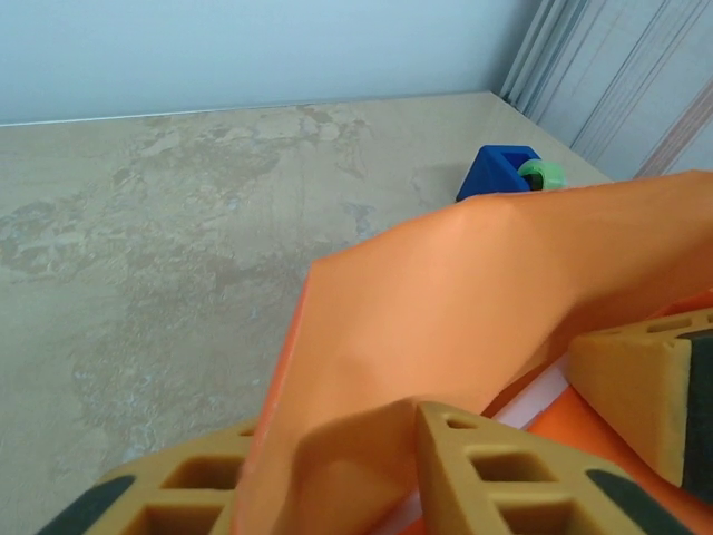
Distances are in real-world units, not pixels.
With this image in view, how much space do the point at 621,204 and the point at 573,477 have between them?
0.251 feet

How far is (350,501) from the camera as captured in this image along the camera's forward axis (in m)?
0.08

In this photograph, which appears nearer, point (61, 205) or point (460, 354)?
point (460, 354)

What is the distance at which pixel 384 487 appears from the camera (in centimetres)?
8.8

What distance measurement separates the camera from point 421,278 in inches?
3.47

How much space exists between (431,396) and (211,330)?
8.68 inches

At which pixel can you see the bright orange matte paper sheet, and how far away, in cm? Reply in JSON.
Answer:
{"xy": [468, 279], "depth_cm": 9.6}

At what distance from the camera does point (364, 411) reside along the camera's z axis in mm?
81

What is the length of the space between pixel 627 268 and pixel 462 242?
5.8 centimetres

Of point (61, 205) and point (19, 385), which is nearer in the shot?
point (19, 385)

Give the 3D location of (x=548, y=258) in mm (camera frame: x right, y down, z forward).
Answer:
(50, -2, 109)

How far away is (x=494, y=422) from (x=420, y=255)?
0.113 feet

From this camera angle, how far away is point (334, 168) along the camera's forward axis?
44.5cm

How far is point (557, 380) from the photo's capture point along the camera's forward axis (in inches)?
5.01

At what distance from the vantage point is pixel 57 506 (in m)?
0.20

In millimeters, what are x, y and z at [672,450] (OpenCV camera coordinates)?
(77, 45, 103)

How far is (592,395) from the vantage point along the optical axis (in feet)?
0.40

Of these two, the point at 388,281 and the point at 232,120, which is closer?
the point at 388,281
